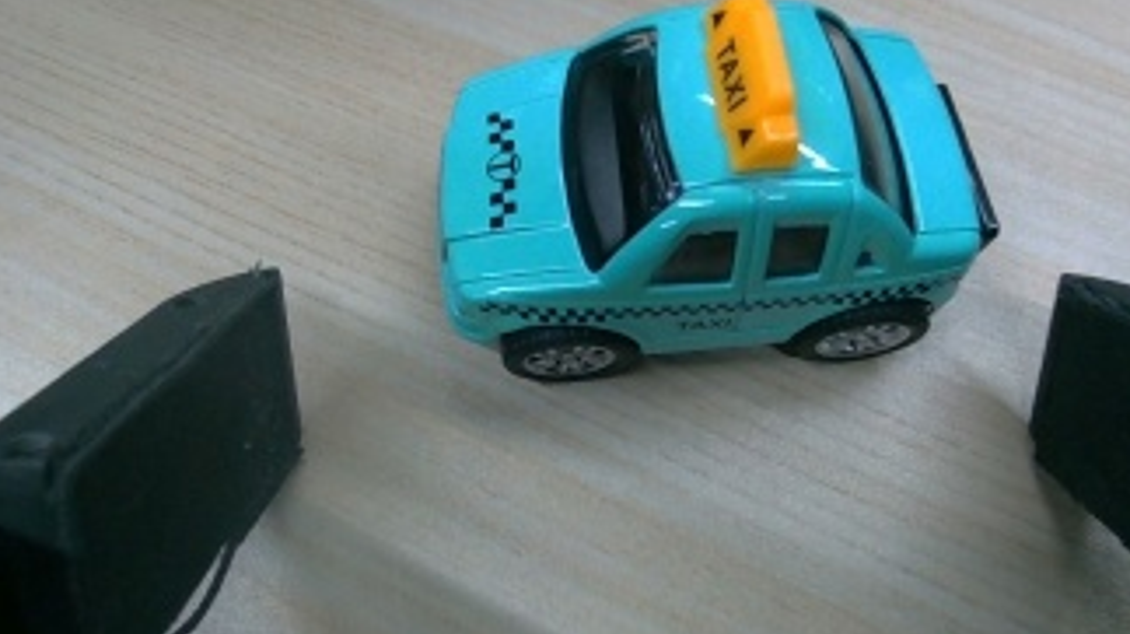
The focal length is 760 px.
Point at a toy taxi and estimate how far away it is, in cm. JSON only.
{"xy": [711, 183], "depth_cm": 7.7}
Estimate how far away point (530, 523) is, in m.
0.092
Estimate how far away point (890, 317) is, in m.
0.091
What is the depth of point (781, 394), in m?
0.099
